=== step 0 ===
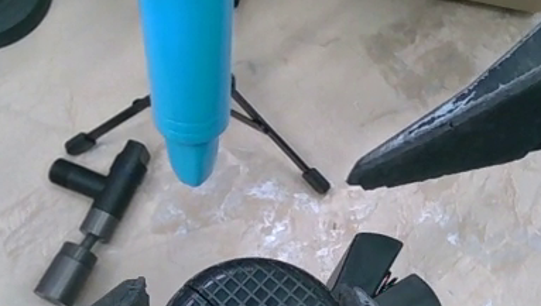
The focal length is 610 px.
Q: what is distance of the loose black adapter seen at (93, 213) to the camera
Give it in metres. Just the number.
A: 0.426
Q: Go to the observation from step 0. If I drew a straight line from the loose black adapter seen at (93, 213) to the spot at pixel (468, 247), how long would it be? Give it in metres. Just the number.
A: 0.275
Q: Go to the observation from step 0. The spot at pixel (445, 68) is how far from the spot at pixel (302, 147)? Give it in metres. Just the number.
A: 0.143
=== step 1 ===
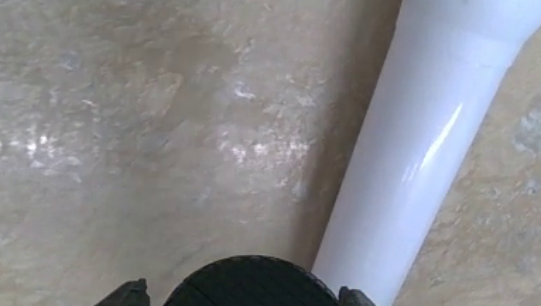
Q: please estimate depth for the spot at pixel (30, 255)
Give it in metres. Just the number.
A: 0.211
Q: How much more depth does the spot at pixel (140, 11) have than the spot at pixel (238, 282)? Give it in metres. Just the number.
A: 0.075
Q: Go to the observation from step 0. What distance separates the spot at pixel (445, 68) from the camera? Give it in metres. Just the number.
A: 0.514
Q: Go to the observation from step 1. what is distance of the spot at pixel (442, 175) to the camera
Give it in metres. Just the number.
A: 0.190
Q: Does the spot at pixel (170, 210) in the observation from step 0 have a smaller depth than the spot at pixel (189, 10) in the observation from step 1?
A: No.
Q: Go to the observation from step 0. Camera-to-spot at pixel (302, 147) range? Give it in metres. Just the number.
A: 0.479
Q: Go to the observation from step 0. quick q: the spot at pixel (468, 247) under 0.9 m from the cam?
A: Yes.
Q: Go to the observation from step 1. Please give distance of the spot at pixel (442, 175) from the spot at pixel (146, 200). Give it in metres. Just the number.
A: 0.100
